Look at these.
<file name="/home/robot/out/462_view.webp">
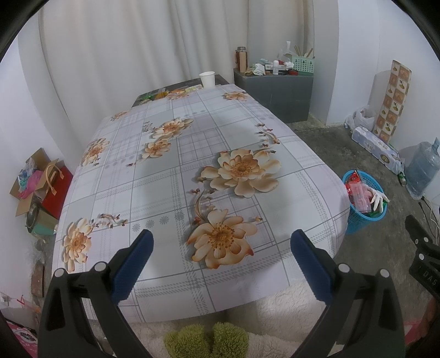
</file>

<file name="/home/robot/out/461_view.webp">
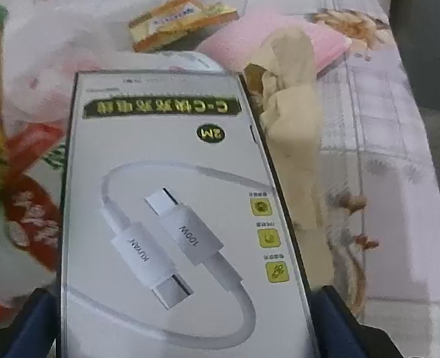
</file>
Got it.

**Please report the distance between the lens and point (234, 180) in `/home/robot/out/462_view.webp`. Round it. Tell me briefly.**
Point (234, 180) in `/home/robot/out/462_view.webp` sits about 11 in away.

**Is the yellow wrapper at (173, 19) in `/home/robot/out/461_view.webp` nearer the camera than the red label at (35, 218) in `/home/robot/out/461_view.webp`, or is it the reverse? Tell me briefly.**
That would be the red label.

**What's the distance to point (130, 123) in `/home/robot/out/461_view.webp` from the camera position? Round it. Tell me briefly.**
Maybe 6 in.

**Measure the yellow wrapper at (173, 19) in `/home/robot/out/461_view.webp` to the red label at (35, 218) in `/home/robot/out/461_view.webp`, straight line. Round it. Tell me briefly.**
Best guess: 11 in.

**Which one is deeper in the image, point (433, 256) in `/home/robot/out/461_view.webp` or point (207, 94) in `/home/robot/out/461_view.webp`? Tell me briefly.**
Point (433, 256) in `/home/robot/out/461_view.webp` lies farther out.

